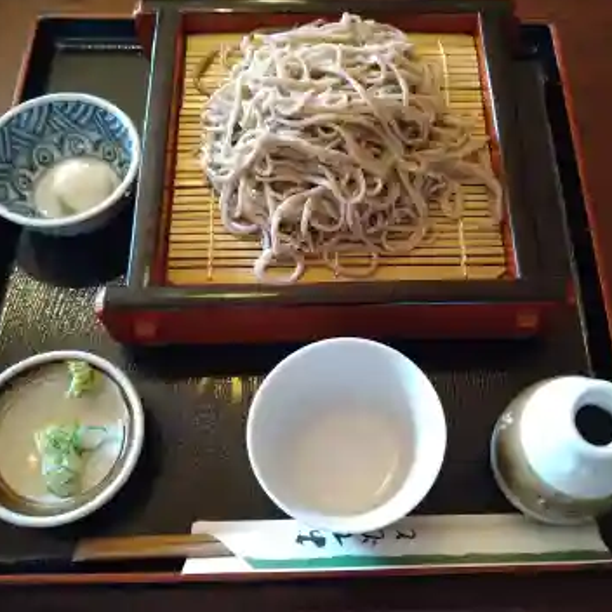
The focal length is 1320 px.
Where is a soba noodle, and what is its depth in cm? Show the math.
Location: (336, 146)
Endpoints: (204, 122), (496, 178)
Apparent size = sqrt((496 - 204)^2 + (178 - 122)^2) = 297 px
Actual size: about 14.0 cm
Depth = focal length * actual size / apparent size = 1320 * 14.0 / 297 = 62.2 cm
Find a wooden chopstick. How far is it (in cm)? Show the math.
Location: (150, 548)
Endpoints: (73, 552), (225, 546)
Apparent size = sqrt((225 - 73)^2 + (552 - 546)^2) = 152 px
Actual size: about 6.4 cm
Depth = focal length * actual size / apparent size = 1320 * 6.4 / 152 = 55.6 cm
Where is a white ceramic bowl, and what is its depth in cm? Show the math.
Location: (346, 435)
Endpoints: (247, 426), (445, 444)
Apparent size = sqrt((445 - 247)^2 + (444 - 426)^2) = 199 px
Actual size: about 8.6 cm
Depth = focal length * actual size / apparent size = 1320 * 8.6 / 199 = 57.0 cm
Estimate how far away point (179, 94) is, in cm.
64.4
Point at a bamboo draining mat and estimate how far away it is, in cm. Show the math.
Location: (237, 254)
Endpoints: (174, 195), (480, 185)
Apparent size = sqrt((480 - 174)^2 + (195 - 185)^2) = 306 px
Actual size: about 14.2 cm
Depth = focal length * actual size / apparent size = 1320 * 14.2 / 306 = 61.3 cm
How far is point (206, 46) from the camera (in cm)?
66.6
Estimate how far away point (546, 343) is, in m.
0.614
